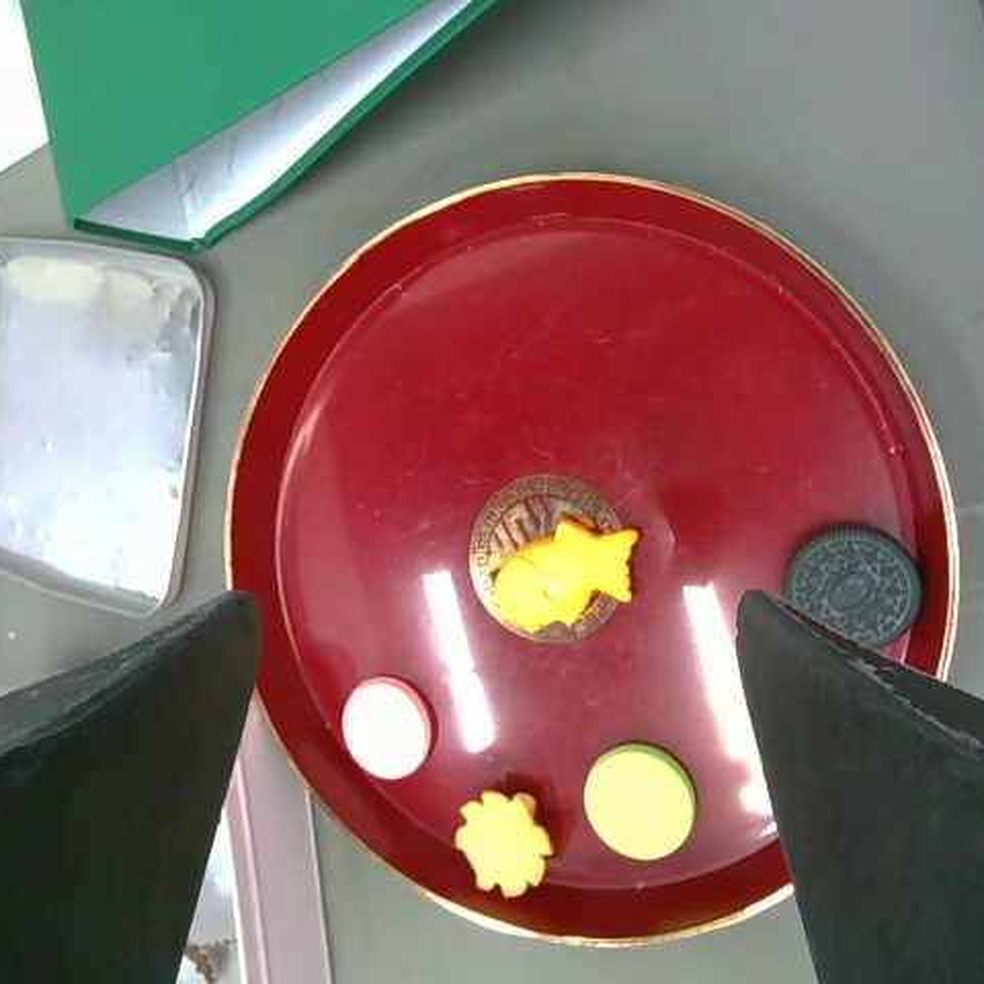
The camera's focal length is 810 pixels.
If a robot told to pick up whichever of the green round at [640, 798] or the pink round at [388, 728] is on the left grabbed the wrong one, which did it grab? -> The green round
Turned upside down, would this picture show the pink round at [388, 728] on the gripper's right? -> Yes
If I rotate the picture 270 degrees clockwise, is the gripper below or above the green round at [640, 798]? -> Below
